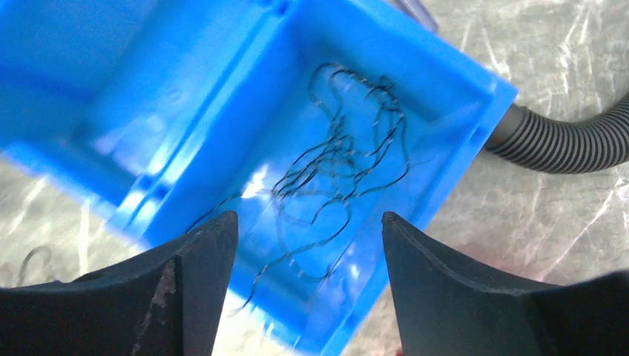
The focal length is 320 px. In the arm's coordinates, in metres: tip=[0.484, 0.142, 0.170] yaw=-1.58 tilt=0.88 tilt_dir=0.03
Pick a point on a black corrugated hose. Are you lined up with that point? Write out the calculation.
Black corrugated hose: at (564, 142)
Where the gripper would land if lowered straight down: (322, 197)
Gap right in the picture ≈ 0.200 m
Gap up in the picture ≈ 0.048 m
Picture right, in the arm's axes = (cos(yaw), sin(yaw)) = (cos(-1.58), sin(-1.58)) = (-0.009, -1.000)
Picture up, in the arm's axes = (-sin(yaw), cos(yaw)) = (1.000, -0.009)
Move = gap right × picture right + gap up × picture up = 0.200 × (-0.009, -1.000) + 0.048 × (1.000, -0.009) = (0.046, -0.200) m
New position = tip + move = (0.484, 0.142) + (0.046, -0.200) = (0.530, -0.058) m
Length of the move = √(0.046² + (-0.200)²) = 0.205 m
Lined up (within 0.02 m)? 0.205 ≥ 0.02, so no
